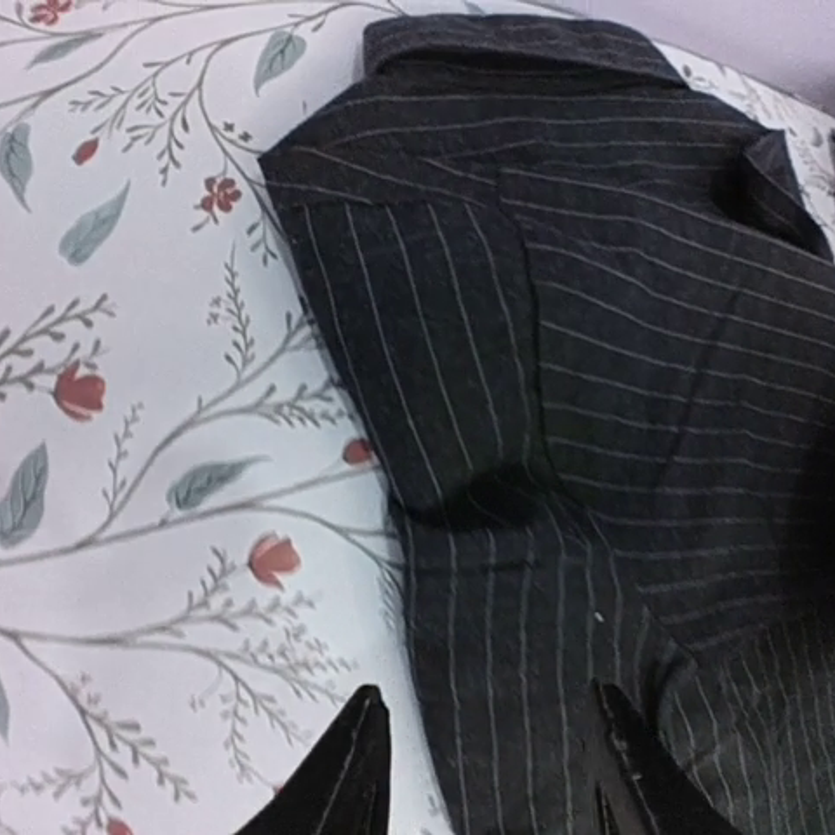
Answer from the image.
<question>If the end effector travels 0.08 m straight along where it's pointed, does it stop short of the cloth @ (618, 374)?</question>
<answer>yes</answer>
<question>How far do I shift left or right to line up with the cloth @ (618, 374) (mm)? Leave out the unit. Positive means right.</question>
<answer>43</answer>
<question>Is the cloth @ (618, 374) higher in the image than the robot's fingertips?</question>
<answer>yes</answer>
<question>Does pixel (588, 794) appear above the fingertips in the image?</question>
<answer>no</answer>
